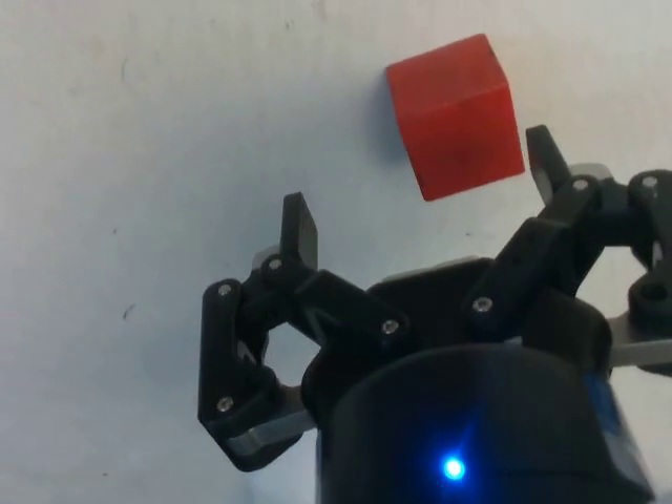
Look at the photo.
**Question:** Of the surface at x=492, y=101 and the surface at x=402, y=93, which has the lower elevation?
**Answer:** The surface at x=402, y=93 is lower.

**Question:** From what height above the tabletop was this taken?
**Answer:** The camera is at 29.1 centimeters.

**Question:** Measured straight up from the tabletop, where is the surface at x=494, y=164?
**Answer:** It's 5.1 centimeters up.

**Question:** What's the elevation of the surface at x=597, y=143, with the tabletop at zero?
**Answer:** It's 0.0 centimeters up.

